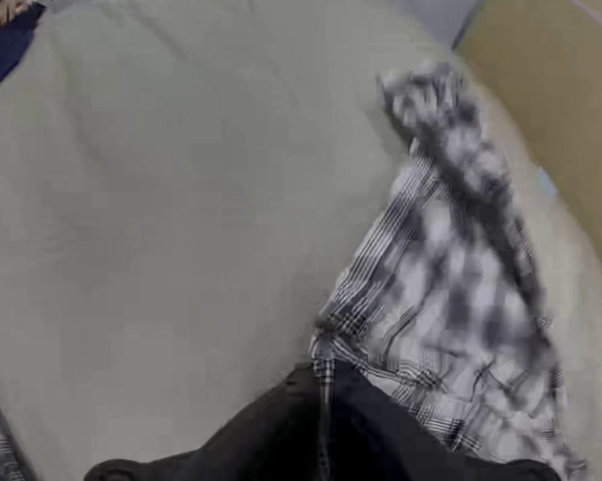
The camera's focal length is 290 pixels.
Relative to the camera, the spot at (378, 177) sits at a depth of 23.9 cm.
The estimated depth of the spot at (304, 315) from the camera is 17.9 cm.
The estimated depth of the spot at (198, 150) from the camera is 22.6 cm.
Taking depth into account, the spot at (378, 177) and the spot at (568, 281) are 25.4 cm apart.
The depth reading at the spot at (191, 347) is 16.1 cm.
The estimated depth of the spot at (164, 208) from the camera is 19.8 cm.
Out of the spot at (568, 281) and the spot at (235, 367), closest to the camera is the spot at (235, 367).
